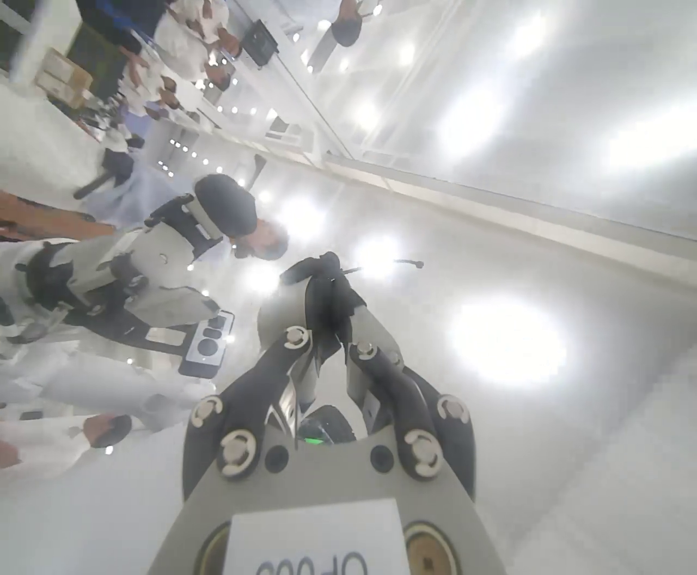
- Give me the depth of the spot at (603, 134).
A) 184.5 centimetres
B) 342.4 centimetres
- B
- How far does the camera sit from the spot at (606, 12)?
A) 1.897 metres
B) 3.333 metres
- B
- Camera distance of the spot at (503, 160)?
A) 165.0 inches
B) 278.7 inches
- A
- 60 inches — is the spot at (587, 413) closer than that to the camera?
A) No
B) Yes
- A
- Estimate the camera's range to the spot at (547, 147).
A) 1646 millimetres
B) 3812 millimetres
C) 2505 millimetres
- B
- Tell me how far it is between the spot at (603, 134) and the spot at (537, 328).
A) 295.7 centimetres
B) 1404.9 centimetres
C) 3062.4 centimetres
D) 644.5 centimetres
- A
